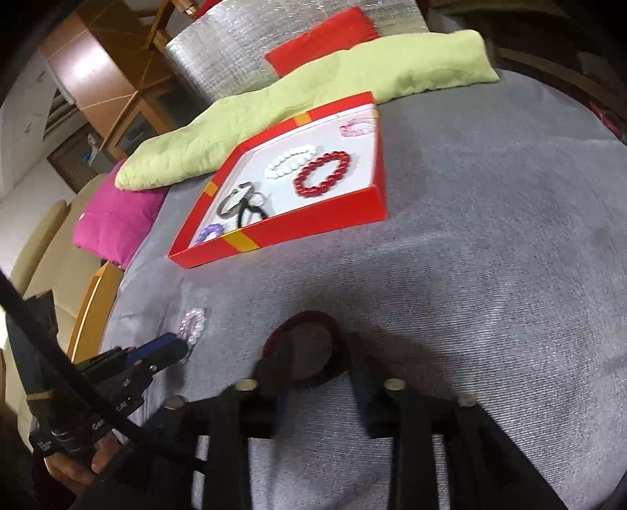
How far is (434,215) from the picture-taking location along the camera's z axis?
0.148m

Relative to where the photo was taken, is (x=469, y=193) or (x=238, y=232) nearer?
(x=469, y=193)

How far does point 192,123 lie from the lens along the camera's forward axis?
0.535 meters

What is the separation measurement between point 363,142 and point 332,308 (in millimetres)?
198

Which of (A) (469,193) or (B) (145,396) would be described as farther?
(B) (145,396)

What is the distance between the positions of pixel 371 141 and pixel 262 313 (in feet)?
0.687

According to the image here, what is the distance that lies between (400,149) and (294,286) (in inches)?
6.85

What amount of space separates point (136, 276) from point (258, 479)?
45.4 centimetres

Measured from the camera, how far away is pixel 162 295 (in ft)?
0.909

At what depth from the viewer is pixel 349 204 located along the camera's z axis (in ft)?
0.516

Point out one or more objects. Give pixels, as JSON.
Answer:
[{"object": "dark red hair tie", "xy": [304, 347]}]

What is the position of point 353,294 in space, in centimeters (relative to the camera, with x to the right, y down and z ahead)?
(2.1, 1.1, 14.4)

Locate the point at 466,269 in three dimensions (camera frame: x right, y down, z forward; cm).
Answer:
(8.4, -0.4, 11.8)

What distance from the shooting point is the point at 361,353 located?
0.321 feet

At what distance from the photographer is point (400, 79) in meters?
0.267

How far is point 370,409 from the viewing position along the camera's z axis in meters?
0.070

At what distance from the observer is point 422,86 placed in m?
0.273

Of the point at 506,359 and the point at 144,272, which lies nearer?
the point at 506,359
